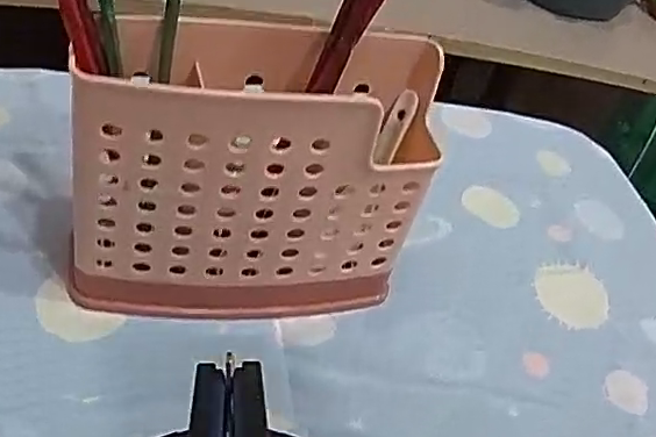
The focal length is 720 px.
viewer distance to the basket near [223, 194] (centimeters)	33.7
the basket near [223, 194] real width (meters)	0.178
